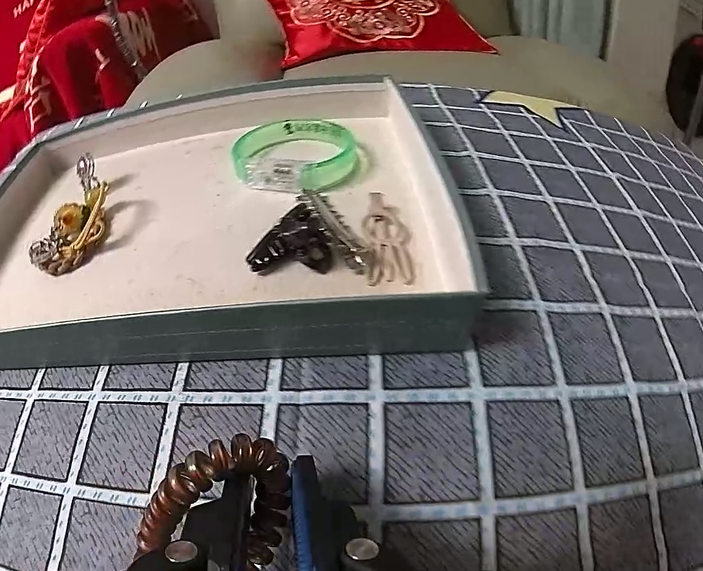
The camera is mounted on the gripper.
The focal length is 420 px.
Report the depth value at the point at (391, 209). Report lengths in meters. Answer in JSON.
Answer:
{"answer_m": 0.223}
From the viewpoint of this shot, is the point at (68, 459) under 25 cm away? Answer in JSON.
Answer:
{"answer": true}
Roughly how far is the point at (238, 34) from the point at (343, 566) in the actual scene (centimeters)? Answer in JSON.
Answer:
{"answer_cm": 115.5}
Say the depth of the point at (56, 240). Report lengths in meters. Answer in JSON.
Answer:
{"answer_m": 0.203}
